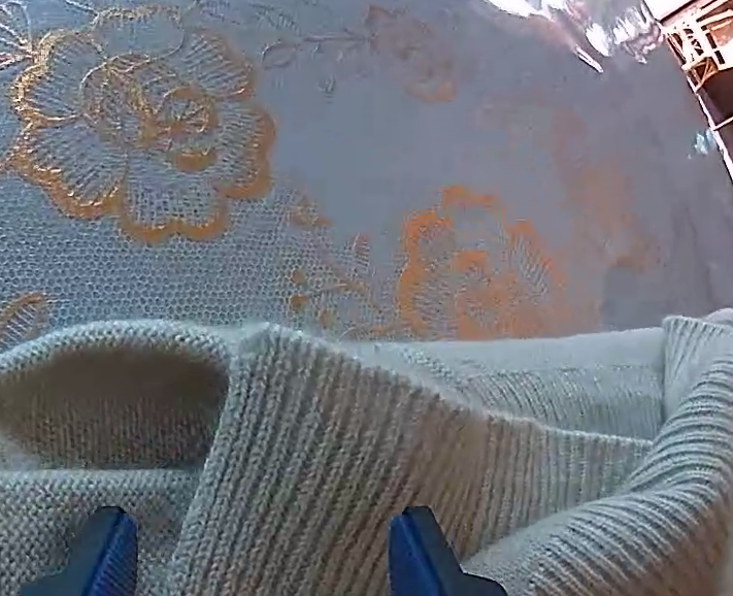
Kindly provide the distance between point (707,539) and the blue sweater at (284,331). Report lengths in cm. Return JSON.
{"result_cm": null}
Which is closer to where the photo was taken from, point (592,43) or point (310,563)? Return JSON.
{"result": "point (310,563)"}
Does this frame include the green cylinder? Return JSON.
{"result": false}
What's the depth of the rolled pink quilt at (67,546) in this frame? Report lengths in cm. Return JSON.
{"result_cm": null}
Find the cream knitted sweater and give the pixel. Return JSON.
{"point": [373, 498]}
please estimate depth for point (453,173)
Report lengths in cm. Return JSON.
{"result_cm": 25.8}
